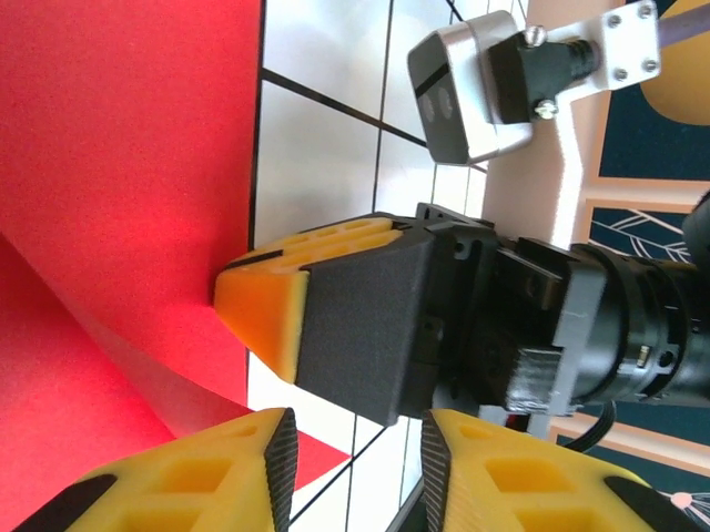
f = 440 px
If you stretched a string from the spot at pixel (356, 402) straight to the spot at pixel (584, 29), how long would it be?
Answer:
About 13.1 centimetres apart.
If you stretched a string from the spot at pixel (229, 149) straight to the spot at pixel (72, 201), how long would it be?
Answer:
About 5.4 centimetres apart.
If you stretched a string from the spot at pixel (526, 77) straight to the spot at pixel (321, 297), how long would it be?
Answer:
About 8.5 centimetres apart.
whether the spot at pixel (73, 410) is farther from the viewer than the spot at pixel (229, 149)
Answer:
no
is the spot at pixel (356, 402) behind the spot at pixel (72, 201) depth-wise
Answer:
yes
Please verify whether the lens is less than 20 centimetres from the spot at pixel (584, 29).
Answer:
yes
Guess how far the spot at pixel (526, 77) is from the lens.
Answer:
Approximately 12.2 centimetres.
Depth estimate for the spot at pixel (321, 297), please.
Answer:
The camera is 12.4 centimetres from the spot at pixel (321, 297).
